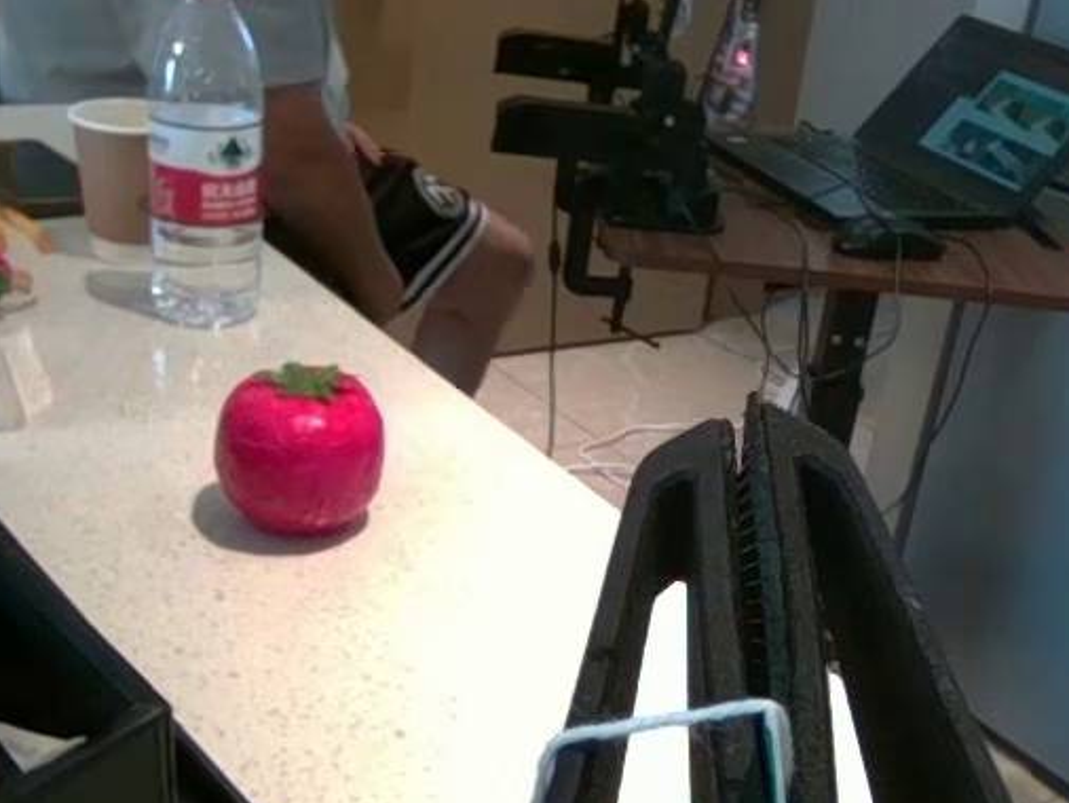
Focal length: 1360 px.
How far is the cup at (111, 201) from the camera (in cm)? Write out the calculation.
Actual size ≈ 10.2 cm
Opposite edges: (108, 99), (114, 260)
Apparent size = √((114 - 108)² + (260 - 99)²) = 161 px
Depth = focal length × actual size / apparent size = 1360 × 10.2 / 161 = 86.2 cm
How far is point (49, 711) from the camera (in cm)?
39.1
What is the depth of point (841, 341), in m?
1.508
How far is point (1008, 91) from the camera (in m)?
1.501
